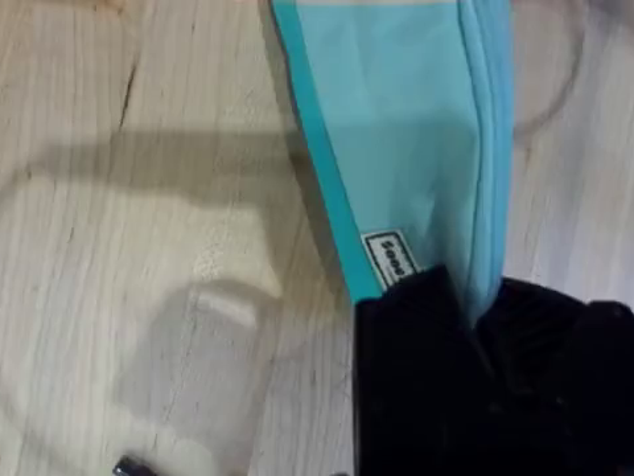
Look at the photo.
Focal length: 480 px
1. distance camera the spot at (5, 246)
~22.8 cm.
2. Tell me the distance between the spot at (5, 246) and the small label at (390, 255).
~17.5 cm.
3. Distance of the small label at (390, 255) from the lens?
~19.3 cm.
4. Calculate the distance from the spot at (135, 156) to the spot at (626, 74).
~27.9 cm.
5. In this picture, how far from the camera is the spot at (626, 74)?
~27.5 cm.
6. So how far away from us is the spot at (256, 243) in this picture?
~24.5 cm.
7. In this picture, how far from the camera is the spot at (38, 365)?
~23.1 cm.
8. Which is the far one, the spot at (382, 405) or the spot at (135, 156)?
The spot at (135, 156).
